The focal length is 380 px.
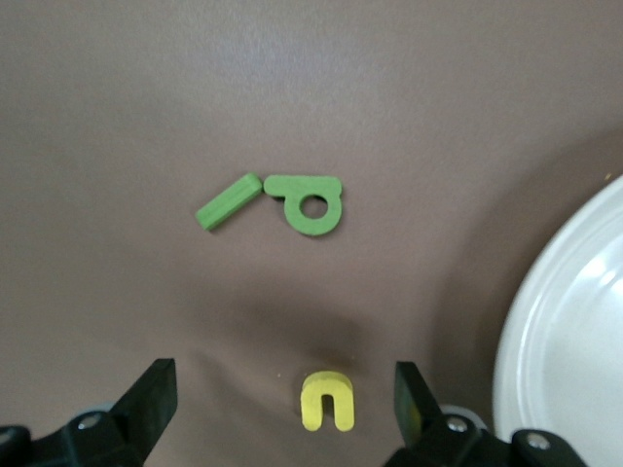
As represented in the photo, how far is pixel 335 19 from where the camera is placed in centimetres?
15.6

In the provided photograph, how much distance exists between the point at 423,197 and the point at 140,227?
0.126 meters

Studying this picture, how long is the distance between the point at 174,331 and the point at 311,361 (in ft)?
0.211

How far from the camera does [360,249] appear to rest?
0.535ft

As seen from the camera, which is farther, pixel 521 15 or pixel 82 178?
pixel 82 178

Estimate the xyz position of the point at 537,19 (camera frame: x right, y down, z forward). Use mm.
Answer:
(90, -86, 150)

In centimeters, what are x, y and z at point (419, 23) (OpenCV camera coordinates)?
(4.3, -8.7, 15.4)

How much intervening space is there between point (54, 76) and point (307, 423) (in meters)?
0.192

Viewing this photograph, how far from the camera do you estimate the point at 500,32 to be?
15.1 centimetres

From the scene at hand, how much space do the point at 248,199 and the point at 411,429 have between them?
108mm

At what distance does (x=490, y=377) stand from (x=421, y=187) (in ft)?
0.288

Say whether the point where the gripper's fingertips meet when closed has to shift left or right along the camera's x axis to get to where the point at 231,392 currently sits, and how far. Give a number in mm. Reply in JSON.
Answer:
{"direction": "left", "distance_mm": 27}

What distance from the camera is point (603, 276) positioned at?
0.487 feet

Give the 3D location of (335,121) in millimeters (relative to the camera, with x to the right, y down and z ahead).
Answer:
(9, -48, 160)

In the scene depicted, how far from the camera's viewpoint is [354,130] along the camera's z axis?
0.159 metres

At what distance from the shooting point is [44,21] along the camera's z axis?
0.166 m

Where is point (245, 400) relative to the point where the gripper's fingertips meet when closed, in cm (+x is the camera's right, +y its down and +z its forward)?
(-2.1, 1.7, 0.9)

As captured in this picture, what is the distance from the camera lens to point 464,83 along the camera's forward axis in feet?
0.505

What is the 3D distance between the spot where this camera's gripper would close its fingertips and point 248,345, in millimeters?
22

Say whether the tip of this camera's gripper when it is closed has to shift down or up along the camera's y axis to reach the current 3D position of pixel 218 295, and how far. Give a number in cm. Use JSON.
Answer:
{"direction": "up", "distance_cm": 3.2}

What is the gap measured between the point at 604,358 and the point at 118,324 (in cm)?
21.1

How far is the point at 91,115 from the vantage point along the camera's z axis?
168 mm

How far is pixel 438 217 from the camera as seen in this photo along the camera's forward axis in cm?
15.9

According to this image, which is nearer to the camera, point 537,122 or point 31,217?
point 537,122

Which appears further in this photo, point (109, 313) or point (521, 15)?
point (109, 313)
